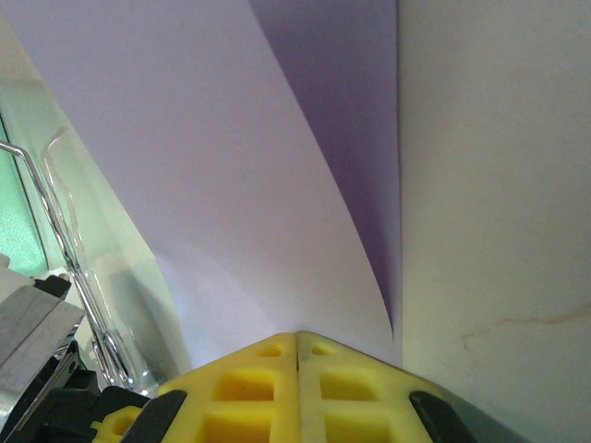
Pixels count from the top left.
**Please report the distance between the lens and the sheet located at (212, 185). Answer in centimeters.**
Depth: 9.9 centimeters.

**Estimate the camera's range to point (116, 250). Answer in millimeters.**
208 millimeters from the camera.

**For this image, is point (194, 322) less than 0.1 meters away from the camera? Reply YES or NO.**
NO

